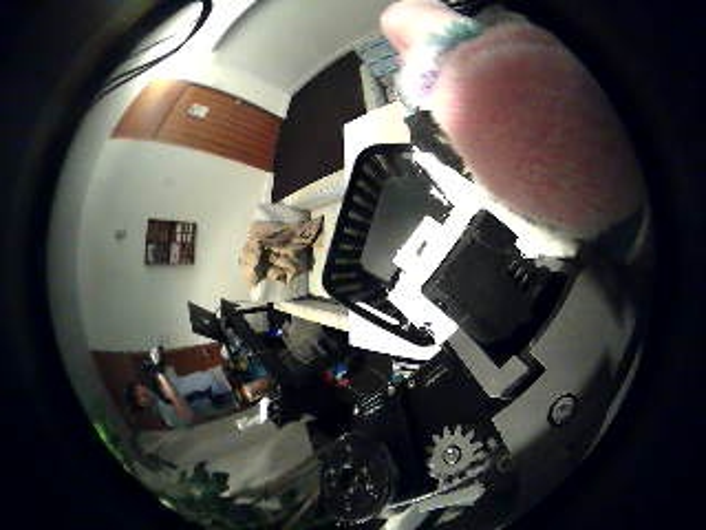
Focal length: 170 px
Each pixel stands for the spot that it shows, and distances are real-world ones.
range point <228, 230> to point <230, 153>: 119.5 centimeters
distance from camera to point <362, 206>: 41.5 centimeters
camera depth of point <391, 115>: 43.6 centimeters
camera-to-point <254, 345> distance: 81.6 centimeters
